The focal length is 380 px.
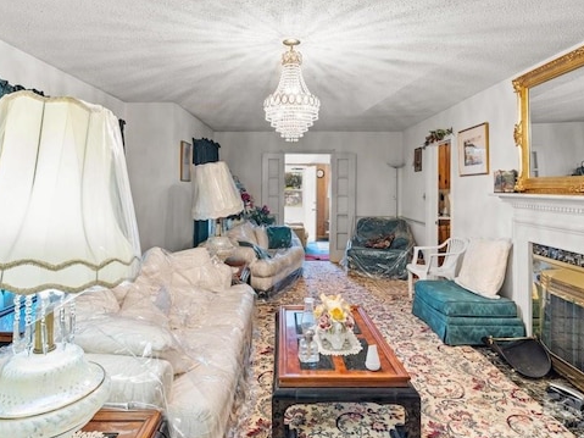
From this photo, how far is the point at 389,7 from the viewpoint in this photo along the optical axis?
6.83 feet

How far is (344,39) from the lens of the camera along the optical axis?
2.53m

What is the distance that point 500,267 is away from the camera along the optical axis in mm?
3601

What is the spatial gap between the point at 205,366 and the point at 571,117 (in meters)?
3.05

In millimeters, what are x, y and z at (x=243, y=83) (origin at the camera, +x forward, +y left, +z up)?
(3610, 470, 1298)

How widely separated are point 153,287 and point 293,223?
7733mm

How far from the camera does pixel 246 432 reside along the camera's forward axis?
220 cm

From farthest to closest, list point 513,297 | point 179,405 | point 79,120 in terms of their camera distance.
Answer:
1. point 513,297
2. point 179,405
3. point 79,120

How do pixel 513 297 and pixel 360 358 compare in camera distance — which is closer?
pixel 360 358

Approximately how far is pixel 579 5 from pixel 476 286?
2425 millimetres

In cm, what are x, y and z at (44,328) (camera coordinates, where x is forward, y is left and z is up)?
(99, 65, -29)

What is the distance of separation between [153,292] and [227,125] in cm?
392

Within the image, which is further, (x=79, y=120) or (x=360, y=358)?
(x=360, y=358)

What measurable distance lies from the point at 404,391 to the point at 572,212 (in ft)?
6.30

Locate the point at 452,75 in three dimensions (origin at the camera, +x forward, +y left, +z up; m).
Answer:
(3.43, -1.43, 1.29)

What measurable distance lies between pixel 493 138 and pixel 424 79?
0.98 m

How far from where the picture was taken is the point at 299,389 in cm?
205

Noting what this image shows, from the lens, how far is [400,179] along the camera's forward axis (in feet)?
23.2

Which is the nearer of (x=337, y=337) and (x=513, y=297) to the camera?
(x=337, y=337)

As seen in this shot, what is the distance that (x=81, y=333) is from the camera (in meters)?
1.72

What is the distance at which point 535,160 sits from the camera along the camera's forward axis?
3.25m

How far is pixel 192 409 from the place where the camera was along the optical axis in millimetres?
1696

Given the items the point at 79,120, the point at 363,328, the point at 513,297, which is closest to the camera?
the point at 79,120
